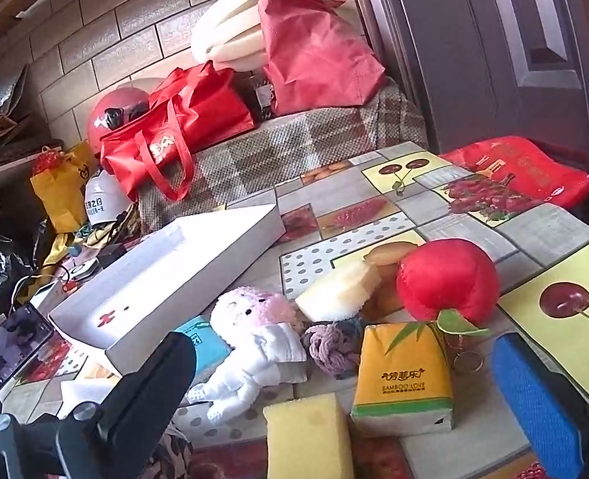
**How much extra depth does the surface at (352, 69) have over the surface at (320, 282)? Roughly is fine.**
412 mm

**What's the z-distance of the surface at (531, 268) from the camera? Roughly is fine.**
240 mm

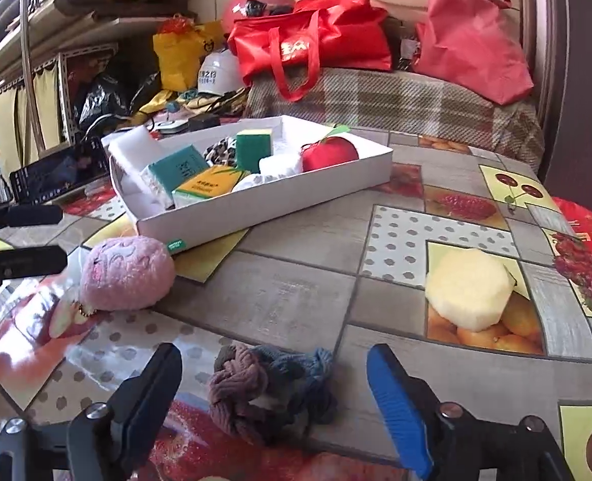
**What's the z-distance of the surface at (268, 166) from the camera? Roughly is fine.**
322 mm

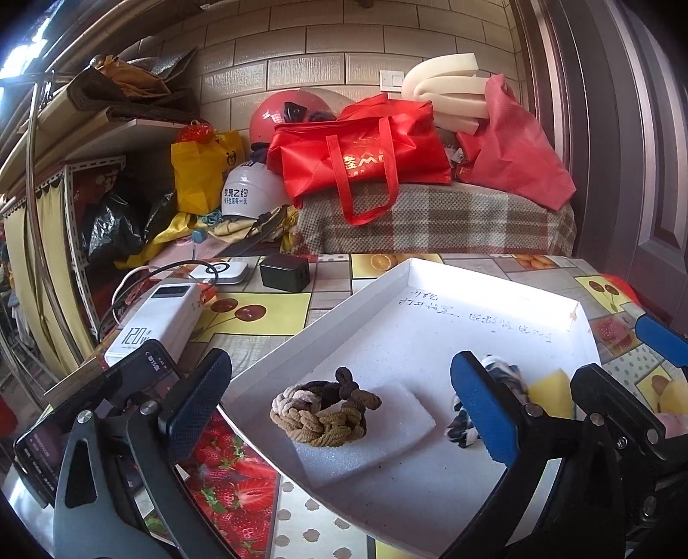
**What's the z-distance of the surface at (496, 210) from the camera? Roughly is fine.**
529 mm

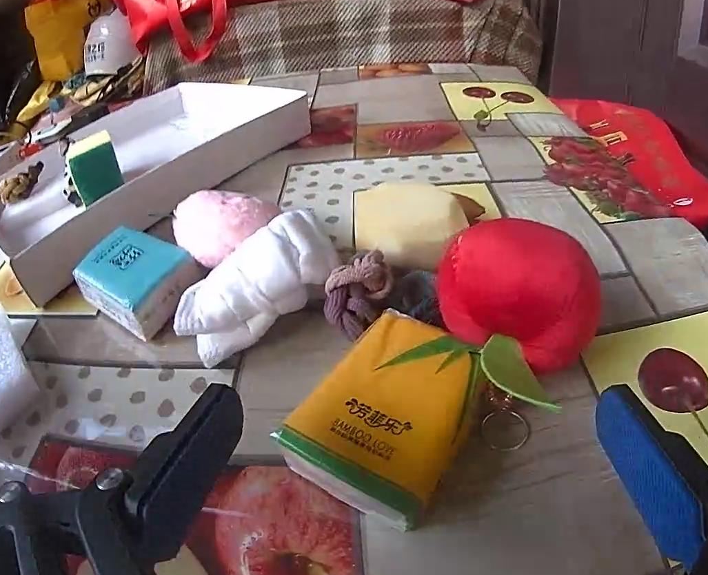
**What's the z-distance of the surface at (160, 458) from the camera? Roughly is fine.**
80 mm

